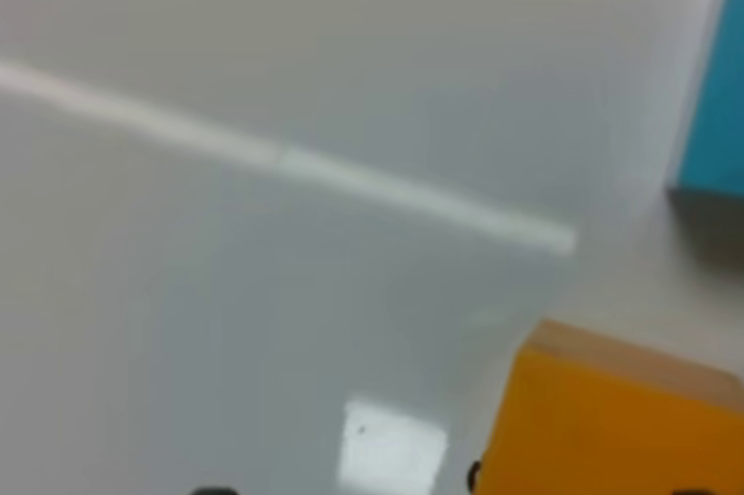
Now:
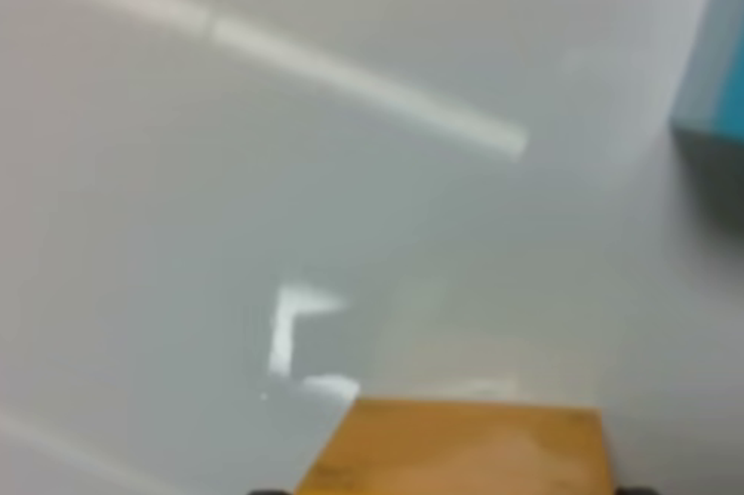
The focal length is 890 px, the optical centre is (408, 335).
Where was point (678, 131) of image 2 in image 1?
[670, 191]
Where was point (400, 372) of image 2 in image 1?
[463, 420]
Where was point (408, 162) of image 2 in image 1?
[448, 244]
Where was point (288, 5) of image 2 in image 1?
[340, 135]
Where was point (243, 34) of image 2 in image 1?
[308, 162]
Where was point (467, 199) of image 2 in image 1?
[500, 268]
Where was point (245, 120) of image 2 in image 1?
[315, 229]
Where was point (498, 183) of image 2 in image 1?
[524, 252]
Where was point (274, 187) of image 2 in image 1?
[343, 278]
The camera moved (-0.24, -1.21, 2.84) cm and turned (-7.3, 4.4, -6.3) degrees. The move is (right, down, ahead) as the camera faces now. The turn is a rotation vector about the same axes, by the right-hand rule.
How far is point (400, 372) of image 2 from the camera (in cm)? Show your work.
Same point in image 1: (463, 420)
Lens distortion: small
With the camera's turn undone = (463, 420) rotated by (7.3, -4.4, 6.3) degrees = (391, 308)
Shift in y = 308 - 372 = -64 px
Pixels from centre = 308 - 335 = -27 px
Depth = (focal length * move down - pixels from centre * move ahead) / shift = (890 * (-1.21) - (-27) * 2.84) / (-64) = (-1076.9 - (-76.68)) / (-64) = -1000.22 / (-64) = 15.6 cm
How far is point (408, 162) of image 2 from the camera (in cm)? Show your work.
Same point in image 1: (448, 244)
Lens distortion: small
With the camera's turn undone = (448, 244) rotated by (7.3, -4.4, 6.3) degrees = (396, 129)
Shift in y = 129 - 162 = -33 px
Pixels from centre = 129 - 335 = -206 px
Depth = (focal length * move down - pixels from centre * move ahead) / shift = (890 * (-1.21) - (-206) * 2.84) / (-33) = (-1076.9 - (-585.04)) / (-33) = -491.86 / (-33) = 14.9 cm
